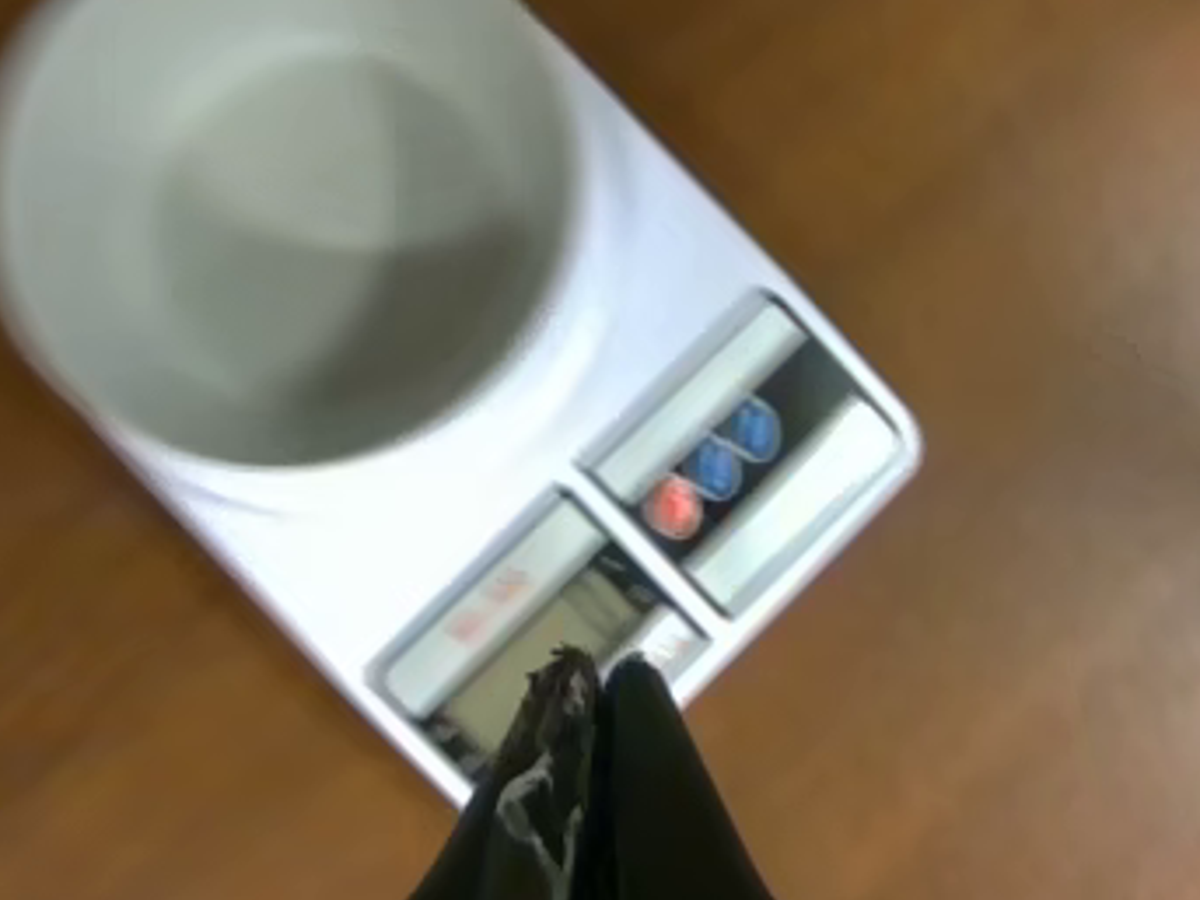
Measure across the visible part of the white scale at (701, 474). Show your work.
Actual size ≈ 15.2 cm
Edges: (306, 649), (754, 243)
Size in the image = sqrt((754 - 306)^2 + (649 - 243)^2) = 605 px
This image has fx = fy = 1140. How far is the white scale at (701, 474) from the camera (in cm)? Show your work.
Distance from the camera = focal length * actual size / size in the image = 1140 * 15.2 / 605 = 28.6 cm
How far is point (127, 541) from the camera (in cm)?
30.0
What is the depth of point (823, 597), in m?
0.310
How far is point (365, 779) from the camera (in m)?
0.296
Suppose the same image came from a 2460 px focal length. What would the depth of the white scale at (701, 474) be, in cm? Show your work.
Distance from the camera = focal length * actual size / size in the image = 2460 * 15.2 / 605 = 61.8 cm
